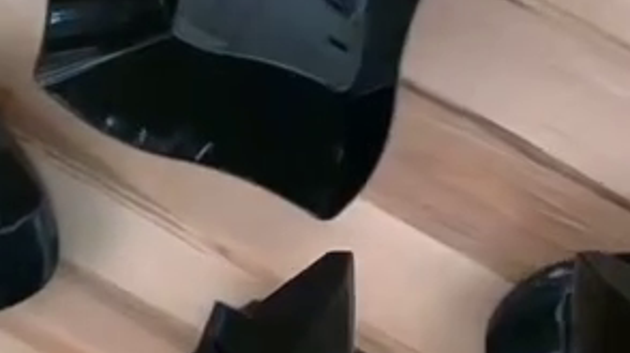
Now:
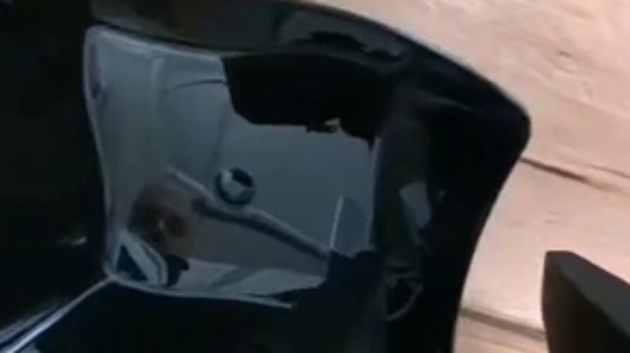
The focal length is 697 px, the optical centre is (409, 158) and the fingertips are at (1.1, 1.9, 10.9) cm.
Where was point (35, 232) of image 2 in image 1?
out of view
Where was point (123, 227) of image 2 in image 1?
out of view
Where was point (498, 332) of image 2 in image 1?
[441, 111]
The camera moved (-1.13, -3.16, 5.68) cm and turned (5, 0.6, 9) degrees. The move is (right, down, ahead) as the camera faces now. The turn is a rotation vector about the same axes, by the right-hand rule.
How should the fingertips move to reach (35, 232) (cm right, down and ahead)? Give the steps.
Same point in image 1: out of view, so can't triangulate
Estimated depth ~ 11.0 cm
Right of the camera = (x - centre x) * depth / focal length = (35 - 409) * 11.0 / 697 = -5.9 cm
Down from the camera = (y - centre y) * depth / focal length = (232 - 158) * 11.0 / 697 = 1.2 cm
From the fingertips = (right, down, depth) - fingertips = (-5.9, 1.2, 11.0) - (1.1, 1.9, 10.9) = (-7.0, -0.7, 0.1) cm
Is that point where the fingertips would close? no
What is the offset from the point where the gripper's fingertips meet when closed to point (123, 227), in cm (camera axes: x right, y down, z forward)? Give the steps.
Same point in image 1: out of view, so can't triangulate
Estimated depth ~ 11.3 cm
Right of the camera = (x - centre x) * depth / focal length = (123 - 409) * 11.3 / 697 = -4.6 cm
Down from the camera = (y - centre y) * depth / focal length = (227 - 158) * 11.3 / 697 = 1.1 cm
From the fingertips = (right, down, depth) - fingertips = (-4.6, 1.1, 11.3) - (1.1, 1.9, 10.9) = (-5.7, -0.8, 0.4) cm
Is that point where the fingertips would close? no
